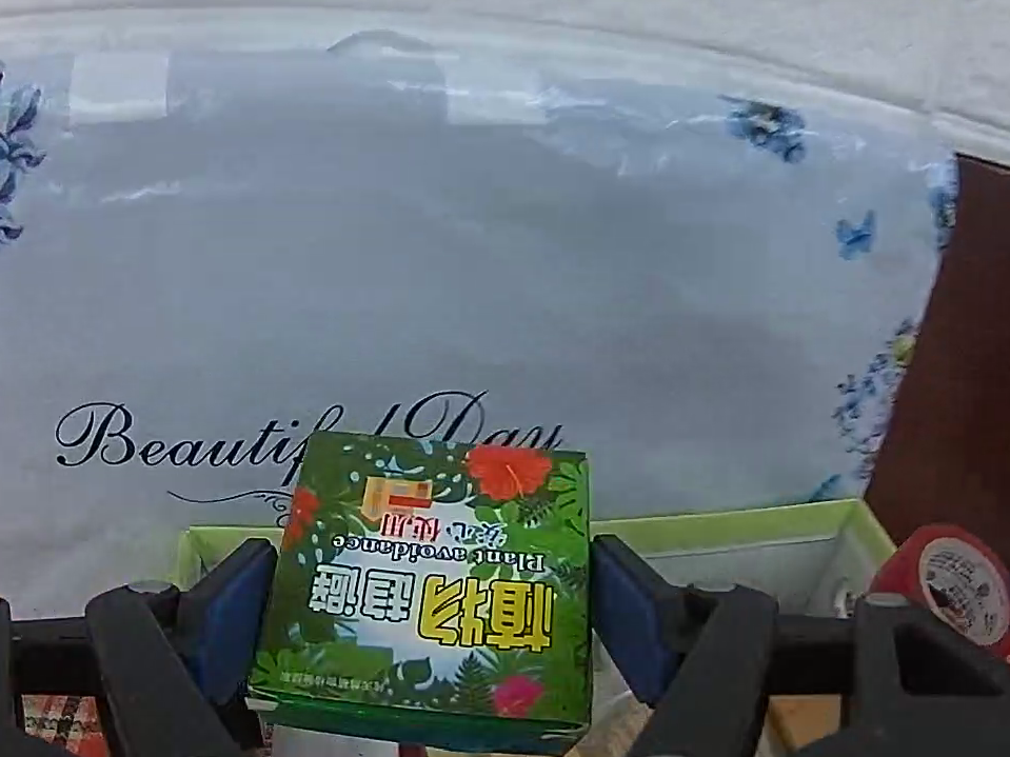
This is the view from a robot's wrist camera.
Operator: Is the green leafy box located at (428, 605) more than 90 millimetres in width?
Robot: no
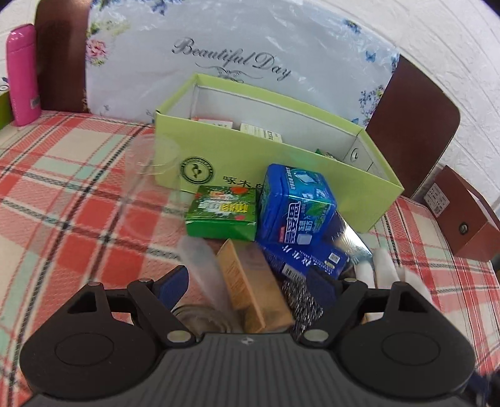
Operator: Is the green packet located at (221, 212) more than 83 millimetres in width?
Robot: no
